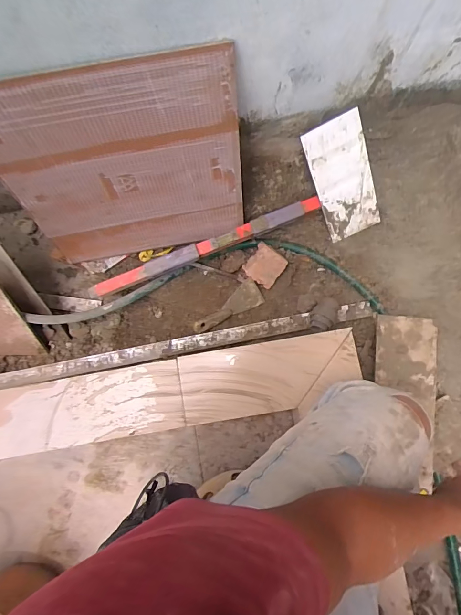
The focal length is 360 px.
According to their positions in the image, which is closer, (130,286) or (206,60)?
(206,60)

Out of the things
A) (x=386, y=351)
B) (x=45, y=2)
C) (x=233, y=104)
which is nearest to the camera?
(x=45, y=2)

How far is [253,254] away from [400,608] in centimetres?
67.8

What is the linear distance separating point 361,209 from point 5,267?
733 millimetres

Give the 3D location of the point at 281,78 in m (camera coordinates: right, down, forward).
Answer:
(0.077, -0.347, 0.548)

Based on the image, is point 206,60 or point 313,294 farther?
point 313,294

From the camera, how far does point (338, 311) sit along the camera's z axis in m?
0.776

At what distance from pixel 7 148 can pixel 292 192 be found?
1.755 ft

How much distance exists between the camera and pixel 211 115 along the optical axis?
55.6cm

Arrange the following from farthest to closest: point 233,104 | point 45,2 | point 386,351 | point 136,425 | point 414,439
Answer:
point 386,351 > point 136,425 > point 233,104 > point 414,439 > point 45,2

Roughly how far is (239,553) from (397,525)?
0.224 m

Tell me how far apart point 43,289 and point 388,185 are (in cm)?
81.2

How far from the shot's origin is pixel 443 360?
77.0cm

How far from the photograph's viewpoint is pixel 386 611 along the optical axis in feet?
1.878

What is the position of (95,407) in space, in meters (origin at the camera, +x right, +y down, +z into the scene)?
(-0.236, 0.175, 0.634)

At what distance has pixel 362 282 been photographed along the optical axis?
786 mm

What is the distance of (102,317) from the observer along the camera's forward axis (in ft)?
2.643

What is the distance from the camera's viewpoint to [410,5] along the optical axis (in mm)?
463

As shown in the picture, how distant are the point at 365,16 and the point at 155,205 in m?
0.437

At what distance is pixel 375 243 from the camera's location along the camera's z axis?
80.1 cm

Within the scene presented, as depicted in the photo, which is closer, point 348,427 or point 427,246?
point 348,427

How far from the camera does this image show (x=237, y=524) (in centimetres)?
27.3

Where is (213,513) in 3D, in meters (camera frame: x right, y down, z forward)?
(-0.014, 0.165, 0.289)
